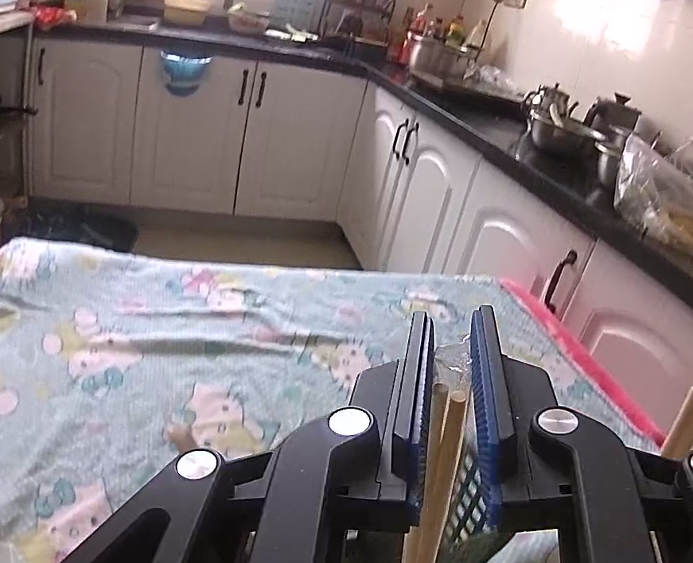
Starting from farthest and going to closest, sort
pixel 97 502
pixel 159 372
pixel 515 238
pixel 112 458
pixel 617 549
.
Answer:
pixel 515 238, pixel 159 372, pixel 112 458, pixel 97 502, pixel 617 549

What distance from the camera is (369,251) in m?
1.65

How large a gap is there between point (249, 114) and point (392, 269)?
29.23 inches

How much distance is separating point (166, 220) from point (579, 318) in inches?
59.81

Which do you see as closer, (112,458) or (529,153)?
(112,458)

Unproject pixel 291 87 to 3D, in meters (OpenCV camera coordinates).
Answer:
(-0.209, -0.665, 1.615)

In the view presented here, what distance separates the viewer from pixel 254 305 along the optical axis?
23.88 inches

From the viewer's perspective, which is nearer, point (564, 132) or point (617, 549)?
point (617, 549)

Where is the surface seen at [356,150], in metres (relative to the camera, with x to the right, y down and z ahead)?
(0.032, -0.482, 1.776)

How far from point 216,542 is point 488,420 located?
50 millimetres

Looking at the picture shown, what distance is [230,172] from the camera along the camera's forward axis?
5.709 ft

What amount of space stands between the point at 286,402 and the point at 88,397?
199 mm

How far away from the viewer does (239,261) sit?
5.620ft

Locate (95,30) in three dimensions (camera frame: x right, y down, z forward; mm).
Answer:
(-880, -773, 1327)

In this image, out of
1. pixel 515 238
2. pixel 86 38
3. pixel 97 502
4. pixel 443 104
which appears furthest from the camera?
pixel 86 38

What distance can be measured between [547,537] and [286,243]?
1.62m

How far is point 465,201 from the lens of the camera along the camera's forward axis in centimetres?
108.3

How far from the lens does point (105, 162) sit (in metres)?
1.59

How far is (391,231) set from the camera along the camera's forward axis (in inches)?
58.10

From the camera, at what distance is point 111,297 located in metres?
0.55

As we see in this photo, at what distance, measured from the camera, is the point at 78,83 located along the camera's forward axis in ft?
4.61

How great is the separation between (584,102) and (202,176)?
53.45 inches
